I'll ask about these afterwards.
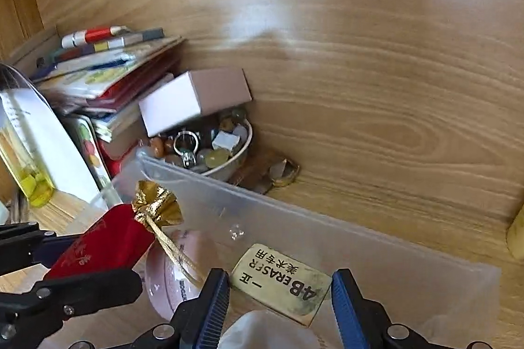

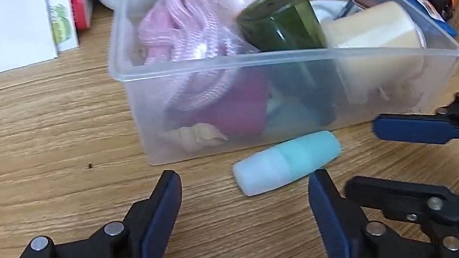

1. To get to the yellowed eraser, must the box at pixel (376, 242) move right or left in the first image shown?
left
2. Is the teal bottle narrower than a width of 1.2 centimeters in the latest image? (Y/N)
N.
